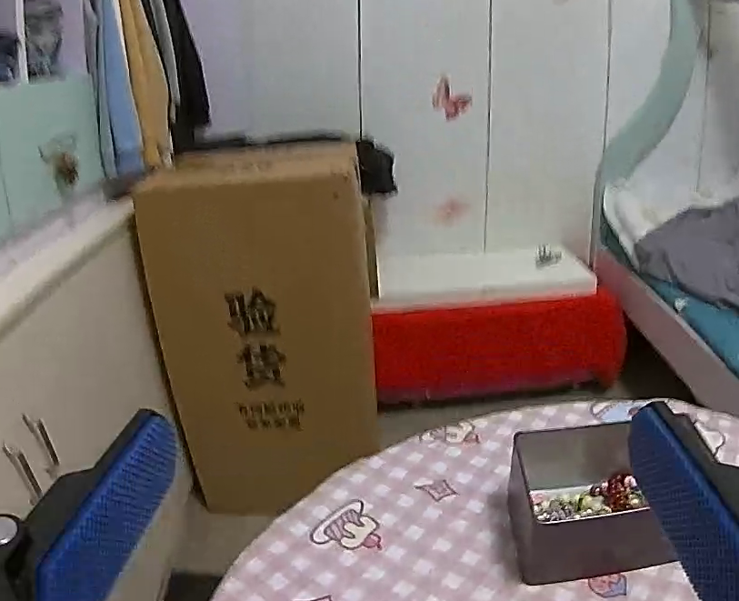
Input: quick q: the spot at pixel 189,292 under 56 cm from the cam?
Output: Nope.
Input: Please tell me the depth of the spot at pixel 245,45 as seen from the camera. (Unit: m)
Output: 1.50 m.
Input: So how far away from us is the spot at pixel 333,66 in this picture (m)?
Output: 1.54 m.
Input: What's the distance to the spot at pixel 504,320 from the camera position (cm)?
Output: 149 cm.
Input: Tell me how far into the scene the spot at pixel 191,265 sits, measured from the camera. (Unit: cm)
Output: 104 cm.
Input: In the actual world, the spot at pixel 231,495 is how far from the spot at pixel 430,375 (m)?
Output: 0.63 m.
